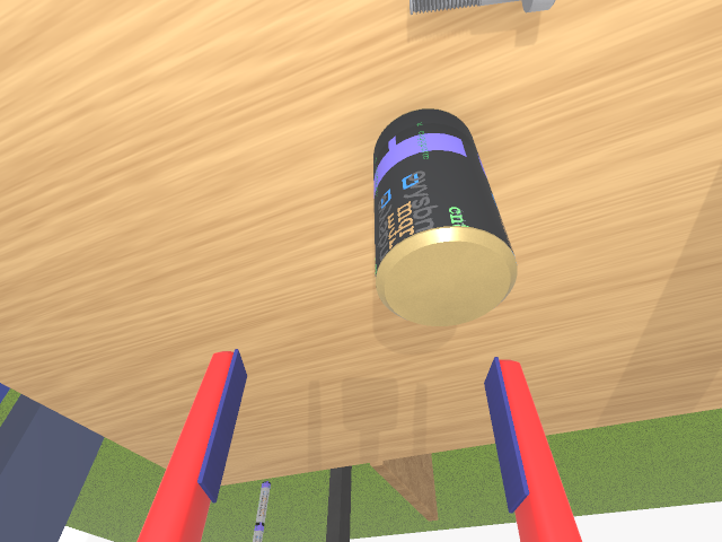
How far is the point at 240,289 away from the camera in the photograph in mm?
383

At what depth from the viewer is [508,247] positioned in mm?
187

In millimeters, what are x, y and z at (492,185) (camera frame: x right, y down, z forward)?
(93, -60, 303)

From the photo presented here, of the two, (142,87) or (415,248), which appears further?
(142,87)

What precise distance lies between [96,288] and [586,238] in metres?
0.419

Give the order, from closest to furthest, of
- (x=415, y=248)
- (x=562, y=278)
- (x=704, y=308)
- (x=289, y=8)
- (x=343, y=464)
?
(x=415, y=248) < (x=289, y=8) < (x=562, y=278) < (x=704, y=308) < (x=343, y=464)

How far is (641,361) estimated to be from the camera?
17.98 inches

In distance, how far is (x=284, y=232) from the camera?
33.5 cm

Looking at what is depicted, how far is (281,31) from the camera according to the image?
0.235 metres

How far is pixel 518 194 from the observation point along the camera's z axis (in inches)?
12.14

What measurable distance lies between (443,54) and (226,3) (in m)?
0.120

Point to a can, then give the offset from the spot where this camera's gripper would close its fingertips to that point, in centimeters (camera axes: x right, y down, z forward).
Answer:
[437,224], offset (3.1, -5.1, 4.4)

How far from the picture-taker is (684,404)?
0.521 metres

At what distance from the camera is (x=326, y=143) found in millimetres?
282

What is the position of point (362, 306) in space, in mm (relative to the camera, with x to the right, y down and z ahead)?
(2, 33, 398)

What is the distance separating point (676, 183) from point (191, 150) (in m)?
0.335

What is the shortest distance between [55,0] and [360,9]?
0.160 metres

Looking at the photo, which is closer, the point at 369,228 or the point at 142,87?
the point at 142,87
